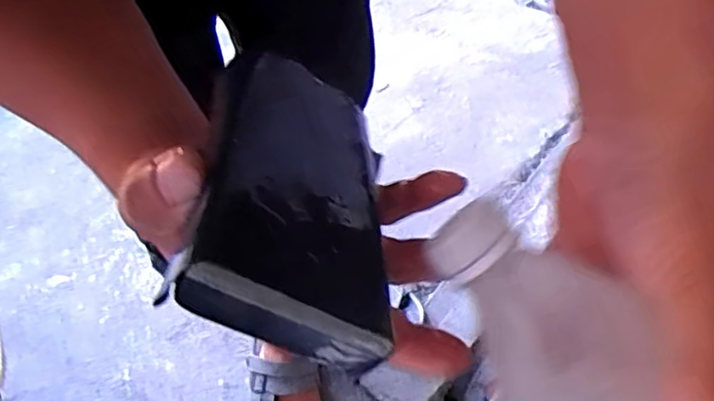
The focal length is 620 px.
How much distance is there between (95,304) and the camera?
3.431 feet

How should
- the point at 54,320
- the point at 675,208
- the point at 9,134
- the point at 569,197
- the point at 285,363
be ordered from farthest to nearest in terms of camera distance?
the point at 9,134
the point at 54,320
the point at 285,363
the point at 569,197
the point at 675,208

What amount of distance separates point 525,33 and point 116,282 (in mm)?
1055

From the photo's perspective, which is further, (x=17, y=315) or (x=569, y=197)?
(x=17, y=315)

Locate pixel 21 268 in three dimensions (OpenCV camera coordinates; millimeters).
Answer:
(-607, 122, 1116)

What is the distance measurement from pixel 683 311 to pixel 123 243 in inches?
43.34

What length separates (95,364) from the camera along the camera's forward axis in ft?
3.151

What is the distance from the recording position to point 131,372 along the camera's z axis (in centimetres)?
95.2

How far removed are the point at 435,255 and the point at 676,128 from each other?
0.093m

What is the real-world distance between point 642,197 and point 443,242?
6.9 centimetres

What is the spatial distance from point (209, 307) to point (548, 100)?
48.35 inches

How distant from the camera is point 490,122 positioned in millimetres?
1270

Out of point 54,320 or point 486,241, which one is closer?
point 486,241

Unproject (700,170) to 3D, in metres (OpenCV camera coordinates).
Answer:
(0.115, -0.010, 0.206)

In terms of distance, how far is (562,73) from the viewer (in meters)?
1.331

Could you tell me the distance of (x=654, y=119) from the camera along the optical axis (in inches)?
8.45

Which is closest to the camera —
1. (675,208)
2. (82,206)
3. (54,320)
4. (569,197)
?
(675,208)

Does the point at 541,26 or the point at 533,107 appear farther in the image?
the point at 541,26

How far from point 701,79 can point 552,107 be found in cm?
111.1

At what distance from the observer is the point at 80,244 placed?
1.151m

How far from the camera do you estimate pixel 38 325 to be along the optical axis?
1.021 m

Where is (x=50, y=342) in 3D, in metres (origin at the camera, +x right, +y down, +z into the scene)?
(-0.497, 0.231, 0.999)

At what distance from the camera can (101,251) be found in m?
1.133
